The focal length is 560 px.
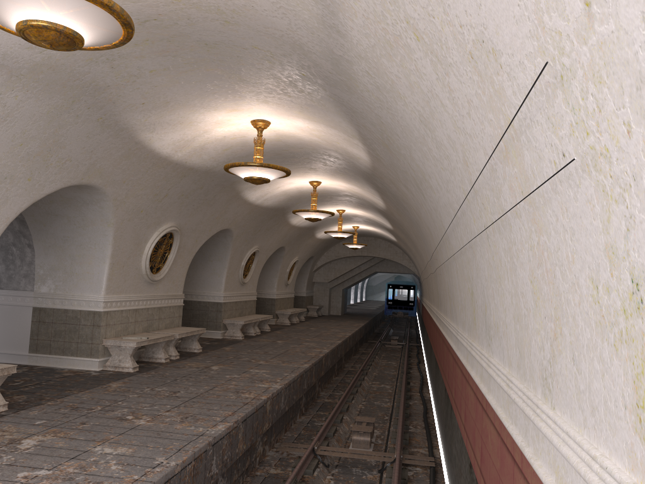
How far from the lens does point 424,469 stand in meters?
8.26

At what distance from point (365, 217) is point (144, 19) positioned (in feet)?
46.7

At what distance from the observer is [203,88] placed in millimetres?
7000

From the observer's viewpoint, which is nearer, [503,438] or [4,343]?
[503,438]

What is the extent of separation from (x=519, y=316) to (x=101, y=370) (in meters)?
8.32

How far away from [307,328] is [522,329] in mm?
18018

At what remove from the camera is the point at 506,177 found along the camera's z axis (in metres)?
2.24

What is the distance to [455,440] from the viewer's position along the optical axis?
7045 millimetres

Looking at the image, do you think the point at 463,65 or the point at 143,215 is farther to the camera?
the point at 143,215

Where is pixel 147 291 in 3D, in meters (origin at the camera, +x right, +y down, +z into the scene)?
(-3.40, 0.96, 10.88)

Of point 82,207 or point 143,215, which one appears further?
point 143,215

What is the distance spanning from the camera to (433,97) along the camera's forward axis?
3.12 metres

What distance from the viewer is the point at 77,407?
21.9ft

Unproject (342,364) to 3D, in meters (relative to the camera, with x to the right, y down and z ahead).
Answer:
(0.63, 3.88, 17.71)

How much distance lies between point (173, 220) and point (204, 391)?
407cm

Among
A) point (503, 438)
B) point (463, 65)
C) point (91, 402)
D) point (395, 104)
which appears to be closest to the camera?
point (463, 65)

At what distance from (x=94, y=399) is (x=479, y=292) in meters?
5.42

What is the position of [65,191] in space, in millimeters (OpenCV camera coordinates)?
(-3892, -759, 8470)

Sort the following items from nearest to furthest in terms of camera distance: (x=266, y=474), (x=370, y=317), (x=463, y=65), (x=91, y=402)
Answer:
(x=463, y=65) < (x=91, y=402) < (x=266, y=474) < (x=370, y=317)

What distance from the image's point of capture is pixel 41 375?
852 centimetres

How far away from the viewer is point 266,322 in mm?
18111

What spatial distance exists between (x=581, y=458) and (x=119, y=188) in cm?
815

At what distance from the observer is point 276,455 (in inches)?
336
